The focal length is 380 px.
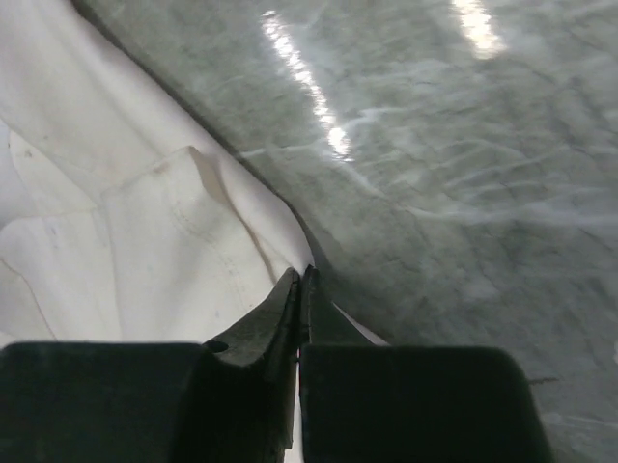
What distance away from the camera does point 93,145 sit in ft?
0.57

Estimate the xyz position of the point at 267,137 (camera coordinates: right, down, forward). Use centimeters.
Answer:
(-1.9, -3.5, 14.5)

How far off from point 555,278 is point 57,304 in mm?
263

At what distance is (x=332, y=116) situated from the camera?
0.13m

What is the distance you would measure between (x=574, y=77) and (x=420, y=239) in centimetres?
6.4

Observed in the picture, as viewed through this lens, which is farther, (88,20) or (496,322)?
(88,20)

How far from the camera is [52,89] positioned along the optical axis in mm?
172

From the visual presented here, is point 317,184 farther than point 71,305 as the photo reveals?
No

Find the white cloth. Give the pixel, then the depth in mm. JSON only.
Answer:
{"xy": [126, 241], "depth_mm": 166}

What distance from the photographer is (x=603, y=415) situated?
0.413 feet

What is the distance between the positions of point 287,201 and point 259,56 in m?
0.05

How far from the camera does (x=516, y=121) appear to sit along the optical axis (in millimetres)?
110

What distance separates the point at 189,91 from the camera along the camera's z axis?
153 mm

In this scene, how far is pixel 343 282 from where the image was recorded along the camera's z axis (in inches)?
5.94

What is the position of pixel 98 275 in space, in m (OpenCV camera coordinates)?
(-0.121, 0.025, 0.209)

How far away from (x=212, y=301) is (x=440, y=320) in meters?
0.10

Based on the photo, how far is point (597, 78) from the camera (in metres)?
0.10

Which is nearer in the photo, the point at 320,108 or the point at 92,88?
the point at 320,108
